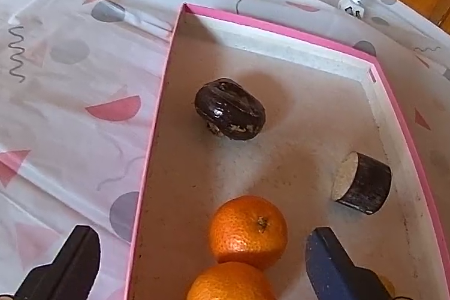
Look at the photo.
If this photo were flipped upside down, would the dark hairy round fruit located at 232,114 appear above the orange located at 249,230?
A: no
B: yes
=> A
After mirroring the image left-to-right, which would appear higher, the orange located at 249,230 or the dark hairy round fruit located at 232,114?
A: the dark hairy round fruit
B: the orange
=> A
